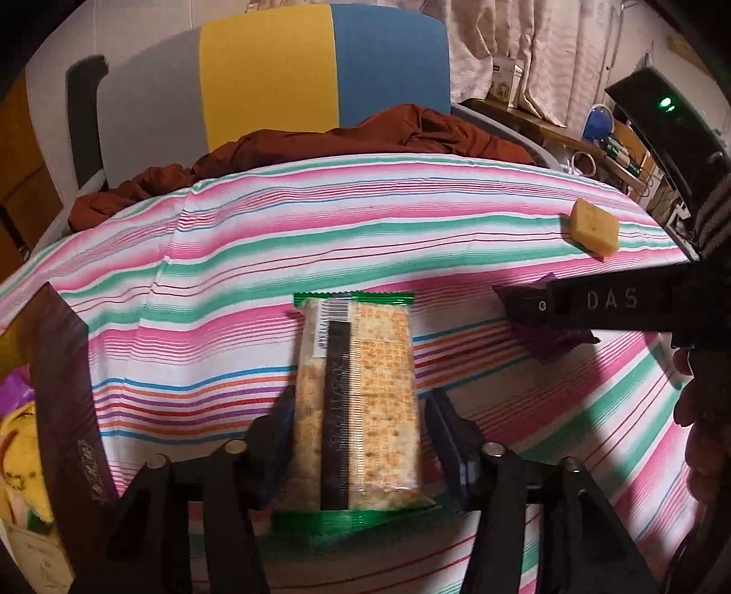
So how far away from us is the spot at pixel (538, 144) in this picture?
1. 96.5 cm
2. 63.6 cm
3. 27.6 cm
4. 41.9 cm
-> 2
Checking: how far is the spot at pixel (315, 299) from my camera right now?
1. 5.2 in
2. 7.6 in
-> 1
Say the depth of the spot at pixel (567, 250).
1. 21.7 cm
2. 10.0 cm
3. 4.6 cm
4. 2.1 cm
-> 1
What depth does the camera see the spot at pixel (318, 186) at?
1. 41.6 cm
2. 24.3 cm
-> 2
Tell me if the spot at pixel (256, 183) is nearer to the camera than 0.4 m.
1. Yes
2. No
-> 1
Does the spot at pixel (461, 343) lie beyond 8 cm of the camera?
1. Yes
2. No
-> 1
